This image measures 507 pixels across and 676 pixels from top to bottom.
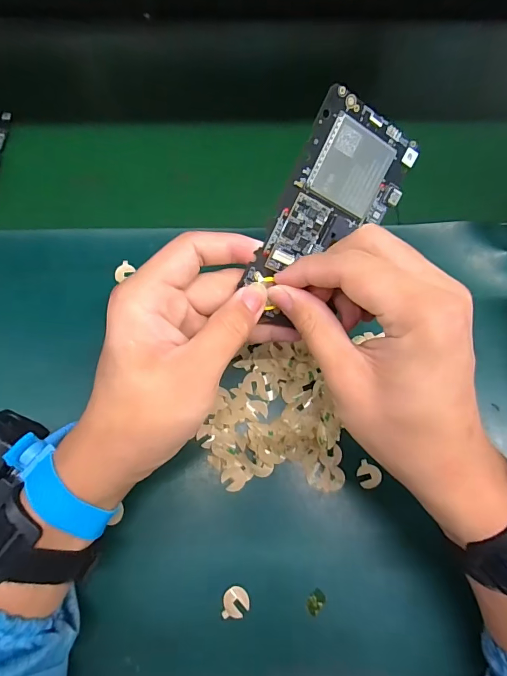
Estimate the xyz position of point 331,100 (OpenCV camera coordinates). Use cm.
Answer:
(3.9, -12.0, 20.3)

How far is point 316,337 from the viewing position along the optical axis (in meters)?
0.216

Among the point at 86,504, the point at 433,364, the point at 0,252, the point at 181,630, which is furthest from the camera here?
the point at 0,252

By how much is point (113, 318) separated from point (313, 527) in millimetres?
202

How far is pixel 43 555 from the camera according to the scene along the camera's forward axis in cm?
21.2

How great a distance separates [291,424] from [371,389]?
0.391 ft

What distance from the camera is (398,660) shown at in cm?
26.2

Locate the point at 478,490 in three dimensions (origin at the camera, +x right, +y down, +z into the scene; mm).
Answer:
(110, 74, 196)

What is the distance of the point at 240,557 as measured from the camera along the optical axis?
0.279 meters

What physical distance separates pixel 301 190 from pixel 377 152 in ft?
0.153

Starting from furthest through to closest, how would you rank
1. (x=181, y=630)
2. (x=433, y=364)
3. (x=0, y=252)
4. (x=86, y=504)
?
(x=0, y=252)
(x=181, y=630)
(x=86, y=504)
(x=433, y=364)

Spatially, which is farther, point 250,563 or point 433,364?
point 250,563

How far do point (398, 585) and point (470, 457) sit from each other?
0.140 meters

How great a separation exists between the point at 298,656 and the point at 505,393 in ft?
0.795

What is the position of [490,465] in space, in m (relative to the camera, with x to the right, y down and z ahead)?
(0.118, 0.063, 0.200)

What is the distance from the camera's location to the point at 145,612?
269 millimetres

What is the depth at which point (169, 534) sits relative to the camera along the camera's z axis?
0.932ft

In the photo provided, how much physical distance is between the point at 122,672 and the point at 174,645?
3.5 centimetres

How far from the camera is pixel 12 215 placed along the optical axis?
374 millimetres

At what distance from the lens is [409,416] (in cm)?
18.5

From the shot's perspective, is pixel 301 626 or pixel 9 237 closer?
pixel 301 626

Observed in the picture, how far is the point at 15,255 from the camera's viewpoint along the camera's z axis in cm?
33.3

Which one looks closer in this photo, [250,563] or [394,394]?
[394,394]
